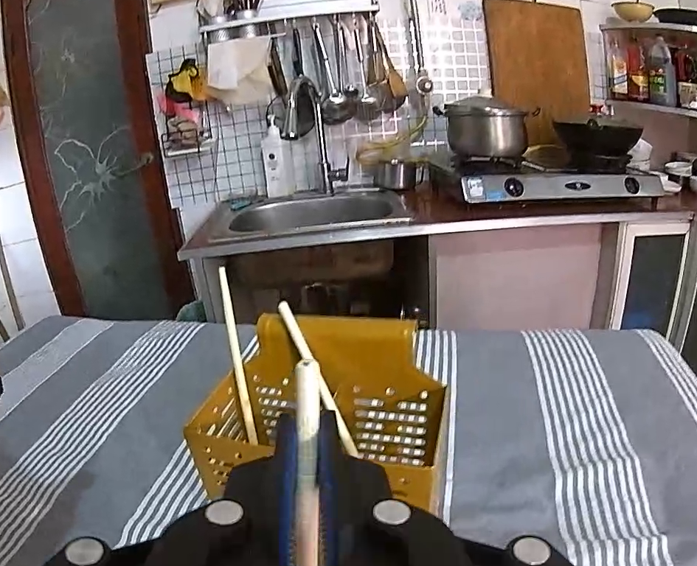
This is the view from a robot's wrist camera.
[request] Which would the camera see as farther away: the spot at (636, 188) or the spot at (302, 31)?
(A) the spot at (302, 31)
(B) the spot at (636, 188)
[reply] A
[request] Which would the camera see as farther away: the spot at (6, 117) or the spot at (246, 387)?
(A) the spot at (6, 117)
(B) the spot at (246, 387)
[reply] A
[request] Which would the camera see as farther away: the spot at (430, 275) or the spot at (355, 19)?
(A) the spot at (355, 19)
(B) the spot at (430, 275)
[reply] A
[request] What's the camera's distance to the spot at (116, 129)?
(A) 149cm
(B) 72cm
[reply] A
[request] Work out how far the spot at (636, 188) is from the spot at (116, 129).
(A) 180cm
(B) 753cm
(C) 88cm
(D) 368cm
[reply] A
